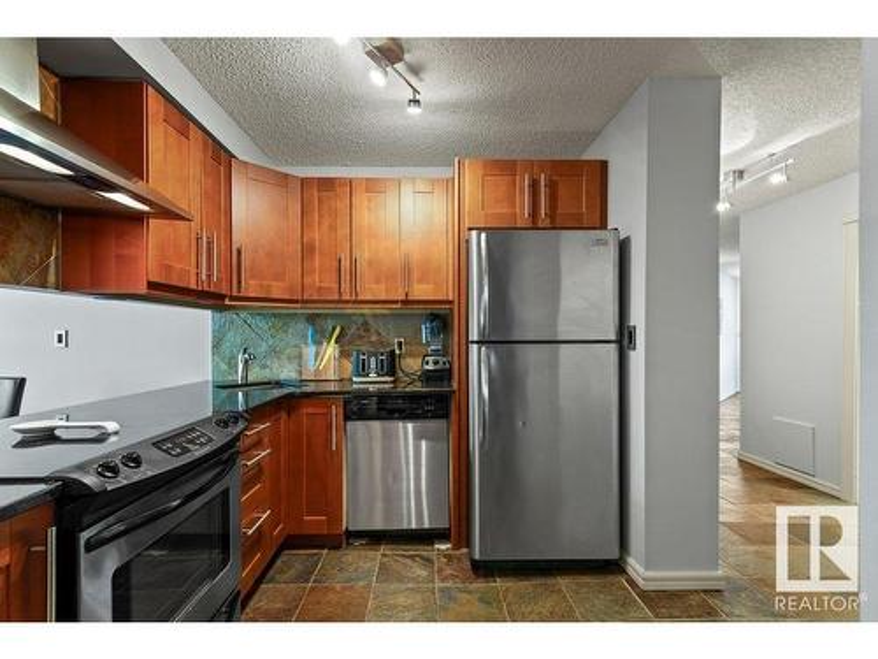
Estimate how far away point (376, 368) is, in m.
3.547
